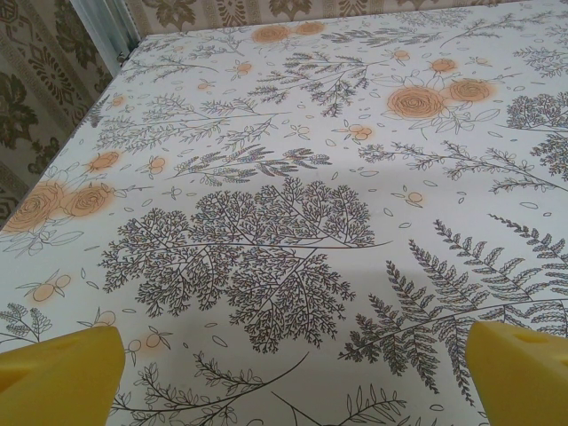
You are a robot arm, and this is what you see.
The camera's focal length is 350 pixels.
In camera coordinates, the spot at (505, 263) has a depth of 16.6 cm.
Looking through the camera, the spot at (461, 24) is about 31.6 cm away.
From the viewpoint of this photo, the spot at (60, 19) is 36.4 cm away.
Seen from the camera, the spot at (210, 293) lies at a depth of 17.7 cm.
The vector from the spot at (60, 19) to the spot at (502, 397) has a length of 47.7 cm.
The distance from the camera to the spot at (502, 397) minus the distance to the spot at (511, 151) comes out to -13.1 cm.
